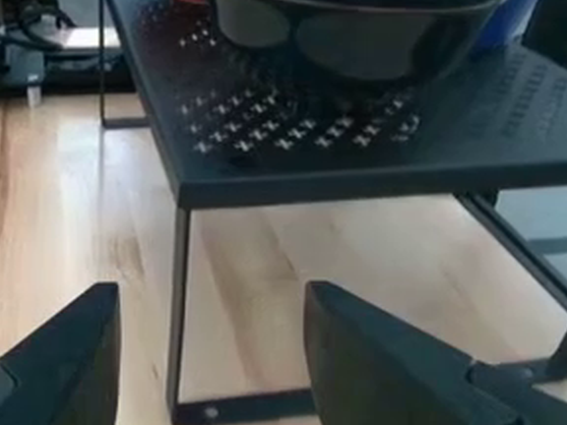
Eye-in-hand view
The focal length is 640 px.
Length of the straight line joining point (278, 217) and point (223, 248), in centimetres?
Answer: About 5.7 cm apart.
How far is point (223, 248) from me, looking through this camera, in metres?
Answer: Around 0.411 m.
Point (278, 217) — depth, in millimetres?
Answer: The camera is 451 mm from point (278, 217).
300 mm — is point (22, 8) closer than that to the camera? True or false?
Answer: false
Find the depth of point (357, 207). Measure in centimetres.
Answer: 47.7 cm or so.
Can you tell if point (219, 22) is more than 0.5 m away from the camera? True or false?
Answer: false
